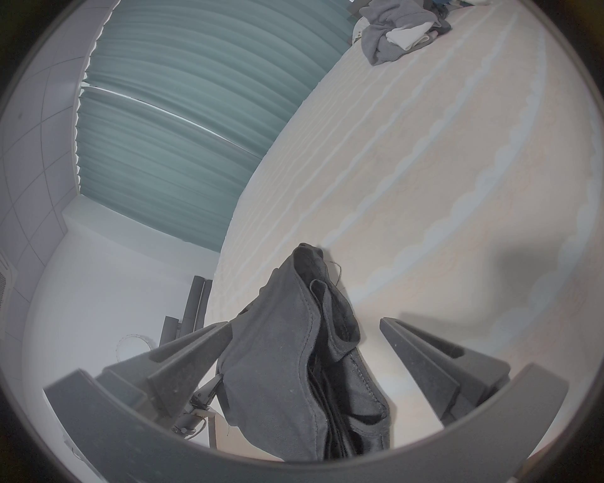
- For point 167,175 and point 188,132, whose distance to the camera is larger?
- point 167,175
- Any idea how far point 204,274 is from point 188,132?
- 1764 mm
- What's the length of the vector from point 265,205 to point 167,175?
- 1785 mm
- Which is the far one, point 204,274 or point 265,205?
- point 204,274
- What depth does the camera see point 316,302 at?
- 140 mm
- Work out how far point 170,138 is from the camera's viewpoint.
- 1149 mm
